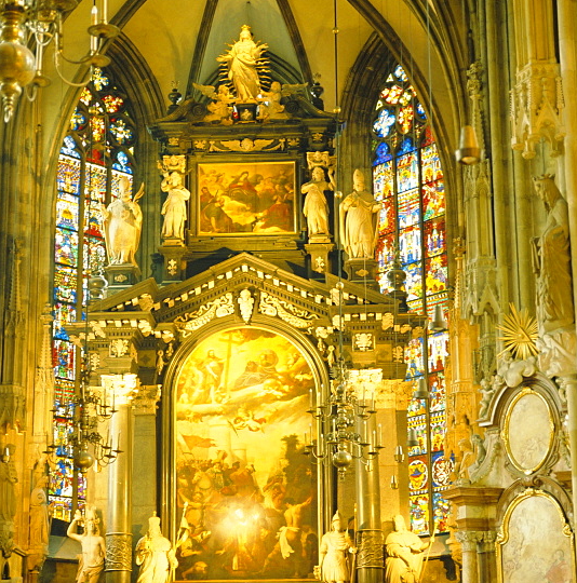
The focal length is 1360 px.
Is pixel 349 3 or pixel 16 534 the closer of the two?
pixel 16 534

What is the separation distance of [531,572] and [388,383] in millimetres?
9254

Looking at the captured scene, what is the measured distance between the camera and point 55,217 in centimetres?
2781

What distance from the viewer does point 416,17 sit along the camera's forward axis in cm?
2614

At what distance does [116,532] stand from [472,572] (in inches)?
338

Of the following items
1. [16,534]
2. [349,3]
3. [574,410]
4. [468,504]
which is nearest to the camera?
[574,410]

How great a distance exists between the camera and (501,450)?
17240 mm

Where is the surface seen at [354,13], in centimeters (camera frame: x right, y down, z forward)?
(141, -591, 2934)

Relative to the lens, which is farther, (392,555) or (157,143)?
(157,143)

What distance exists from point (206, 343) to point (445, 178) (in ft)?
18.6

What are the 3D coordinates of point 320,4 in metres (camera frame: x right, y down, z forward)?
(0.67, -6.13, 29.45)

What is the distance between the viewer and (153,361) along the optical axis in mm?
25567

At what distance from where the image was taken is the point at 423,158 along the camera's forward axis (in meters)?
28.4

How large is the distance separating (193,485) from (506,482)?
921 cm

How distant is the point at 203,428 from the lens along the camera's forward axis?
25426 mm

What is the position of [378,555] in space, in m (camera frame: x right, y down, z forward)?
(1.57, 4.60, 23.55)

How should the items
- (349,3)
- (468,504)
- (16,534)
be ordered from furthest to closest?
(349,3) > (16,534) > (468,504)

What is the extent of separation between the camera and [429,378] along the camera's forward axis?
87.3ft

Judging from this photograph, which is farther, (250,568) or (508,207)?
(250,568)

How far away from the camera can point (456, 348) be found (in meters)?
25.0

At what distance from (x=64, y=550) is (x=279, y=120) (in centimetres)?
947

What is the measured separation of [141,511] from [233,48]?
9.62 metres

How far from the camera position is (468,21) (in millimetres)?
22993
